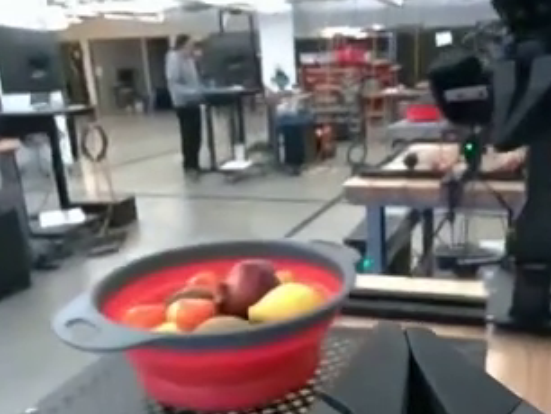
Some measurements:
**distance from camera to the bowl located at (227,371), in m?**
~0.372 meters.

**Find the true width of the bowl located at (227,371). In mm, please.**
~176 millimeters.

